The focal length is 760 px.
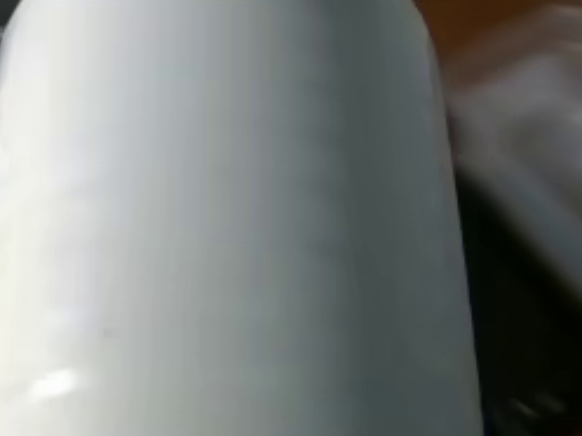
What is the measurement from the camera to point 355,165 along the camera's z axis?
0.320 feet

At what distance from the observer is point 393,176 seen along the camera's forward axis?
3.99 inches

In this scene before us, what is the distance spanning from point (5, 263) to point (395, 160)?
52 millimetres

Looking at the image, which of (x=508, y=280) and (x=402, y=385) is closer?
(x=402, y=385)

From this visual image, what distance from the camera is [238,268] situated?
0.087 meters

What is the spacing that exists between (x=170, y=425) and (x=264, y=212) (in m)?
0.027

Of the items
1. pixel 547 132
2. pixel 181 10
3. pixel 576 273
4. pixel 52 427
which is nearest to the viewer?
pixel 52 427

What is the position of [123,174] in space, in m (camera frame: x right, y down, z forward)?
(-0.021, -0.005, 0.091)

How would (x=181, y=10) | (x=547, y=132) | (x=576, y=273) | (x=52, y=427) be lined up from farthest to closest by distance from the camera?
(x=547, y=132)
(x=576, y=273)
(x=181, y=10)
(x=52, y=427)

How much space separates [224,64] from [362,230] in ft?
0.089

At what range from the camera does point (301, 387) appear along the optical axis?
0.272ft

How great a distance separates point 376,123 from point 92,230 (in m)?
0.040

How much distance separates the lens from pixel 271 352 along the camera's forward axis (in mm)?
84

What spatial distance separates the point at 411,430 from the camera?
0.088 metres

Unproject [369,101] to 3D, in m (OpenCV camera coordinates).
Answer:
(0.010, -0.015, 0.103)

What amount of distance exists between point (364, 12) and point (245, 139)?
0.030 m

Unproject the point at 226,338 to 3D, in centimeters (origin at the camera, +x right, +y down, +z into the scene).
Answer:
(-0.7, 1.3, 8.3)

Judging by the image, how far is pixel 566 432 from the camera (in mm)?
505

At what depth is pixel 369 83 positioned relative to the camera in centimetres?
10.4

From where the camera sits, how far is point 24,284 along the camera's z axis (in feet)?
0.293

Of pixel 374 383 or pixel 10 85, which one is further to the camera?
pixel 10 85

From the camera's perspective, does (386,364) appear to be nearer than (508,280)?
Yes
